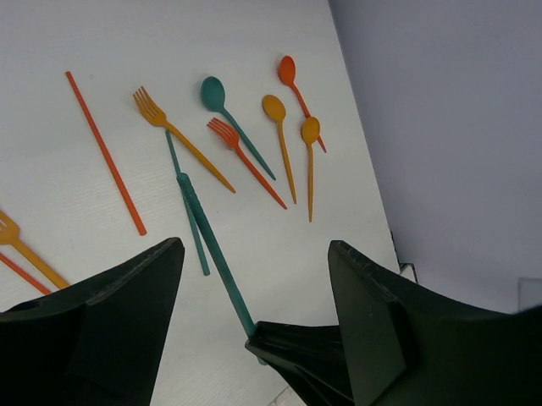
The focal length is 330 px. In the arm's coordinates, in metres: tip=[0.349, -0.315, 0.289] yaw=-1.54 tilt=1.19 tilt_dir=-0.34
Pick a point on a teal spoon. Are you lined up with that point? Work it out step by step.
Teal spoon: pixel (213, 93)
Where the gripper would land, going straight down: (95, 253)
Error right in the picture ≈ 0.121 m
Error up in the picture ≈ 0.212 m
Picture right, in the arm's axes = (cos(yaw), sin(yaw)) = (cos(-1.54), sin(-1.54)) = (0.031, -1.000)
Picture up, in the arm's axes = (-sin(yaw), cos(yaw)) = (1.000, 0.031)
Move = error right * picture right + error up * picture up = 0.121 * (0.031, -1.000) + 0.212 * (1.000, 0.031) = (0.216, -0.114) m
Goal = tip + move = (0.349, -0.315) + (0.216, -0.114) = (0.565, -0.429) m
Length of the move = sqrt(0.216^2 + (-0.114)^2) = 0.244 m
Lined up (within 0.02 m)? 0.244 >= 0.02, so no
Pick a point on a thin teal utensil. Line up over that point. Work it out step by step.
Thin teal utensil: pixel (204, 262)
Where the gripper would land, going straight down: (95, 253)
Error right in the picture ≈ 0.128 m
Error up in the picture ≈ -0.009 m
Picture right, in the arm's axes = (cos(yaw), sin(yaw)) = (cos(-1.54), sin(-1.54)) = (0.031, -1.000)
Picture up, in the arm's axes = (-sin(yaw), cos(yaw)) = (1.000, 0.031)
Move = error right * picture right + error up * picture up = 0.128 * (0.031, -1.000) + (-0.009) * (1.000, 0.031) = (-0.005, -0.128) m
Goal = tip + move = (0.349, -0.315) + (-0.005, -0.128) = (0.344, -0.443) m
Length of the move = sqrt((-0.005)^2 + (-0.128)^2) = 0.128 m
Lined up already (within 0.02 m)? 0.128 >= 0.02, so no
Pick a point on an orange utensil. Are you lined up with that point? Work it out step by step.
Orange utensil: pixel (224, 130)
Where the gripper would land, going straight down: (95, 253)
Error right in the picture ≈ 0.143 m
Error up in the picture ≈ 0.169 m
Picture right, in the arm's axes = (cos(yaw), sin(yaw)) = (cos(-1.54), sin(-1.54)) = (0.031, -1.000)
Picture up, in the arm's axes = (-sin(yaw), cos(yaw)) = (1.000, 0.031)
Move = error right * picture right + error up * picture up = 0.143 * (0.031, -1.000) + 0.169 * (1.000, 0.031) = (0.173, -0.138) m
Goal = tip + move = (0.349, -0.315) + (0.173, -0.138) = (0.522, -0.453) m
Length of the move = sqrt(0.173^2 + (-0.138)^2) = 0.221 m
Lined up (within 0.02 m)? 0.221 >= 0.02, so no
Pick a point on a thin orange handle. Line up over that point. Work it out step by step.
Thin orange handle: pixel (106, 154)
Where the gripper would land, going straight down: (95, 253)
Error right in the picture ≈ 0.000 m
Error up in the picture ≈ 0.106 m
Picture right, in the arm's axes = (cos(yaw), sin(yaw)) = (cos(-1.54), sin(-1.54)) = (0.031, -1.000)
Picture up, in the arm's axes = (-sin(yaw), cos(yaw)) = (1.000, 0.031)
Move = error right * picture right + error up * picture up = 0.000 * (0.031, -1.000) + 0.106 * (1.000, 0.031) = (0.106, 0.003) m
Goal = tip + move = (0.349, -0.315) + (0.106, 0.003) = (0.455, -0.312) m
Length of the move = sqrt(0.106^2 + 0.003^2) = 0.106 m
Lined up already (within 0.02 m)? 0.106 >= 0.02, so no
